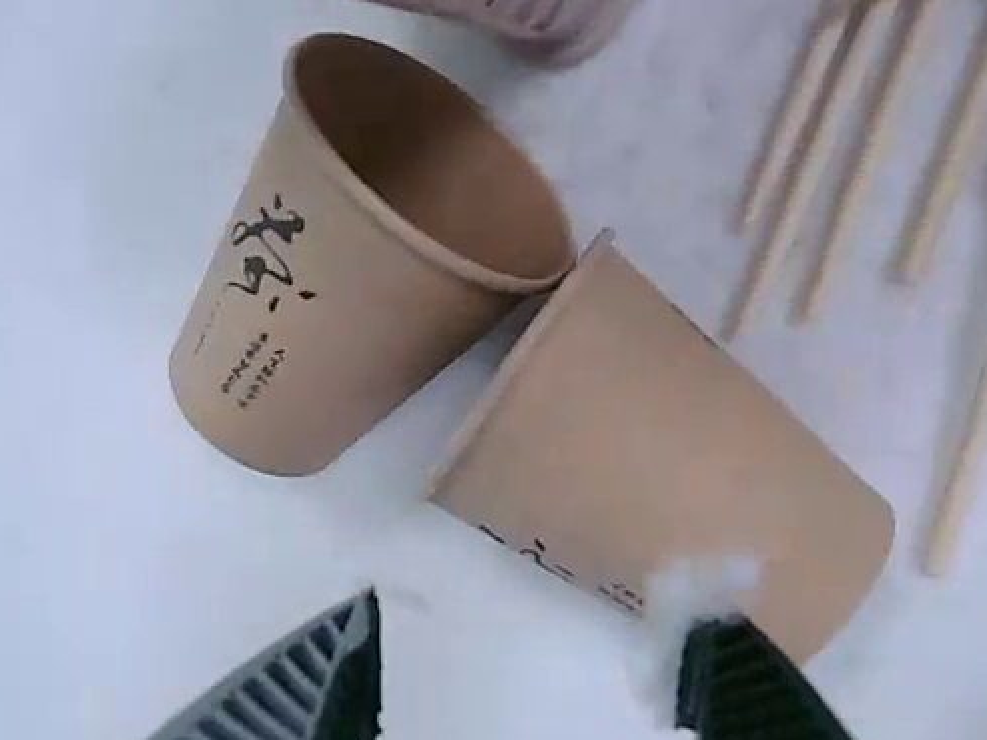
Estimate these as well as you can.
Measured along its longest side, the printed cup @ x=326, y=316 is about 97 millimetres.
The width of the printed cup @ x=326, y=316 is 59 millimetres.
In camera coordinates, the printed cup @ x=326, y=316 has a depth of 184 millimetres.
